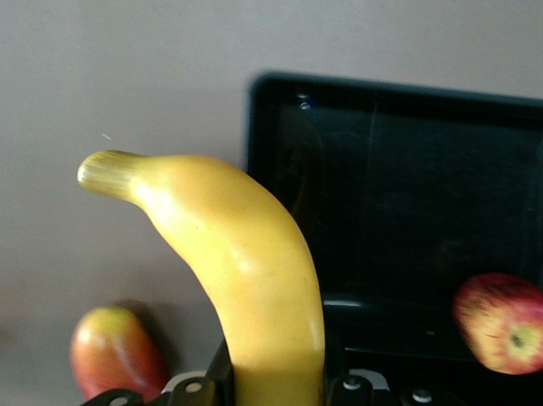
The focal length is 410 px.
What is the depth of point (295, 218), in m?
0.330
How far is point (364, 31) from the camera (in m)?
0.289
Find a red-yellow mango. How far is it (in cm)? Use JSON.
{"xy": [114, 351], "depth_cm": 32.1}
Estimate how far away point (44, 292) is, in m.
0.354
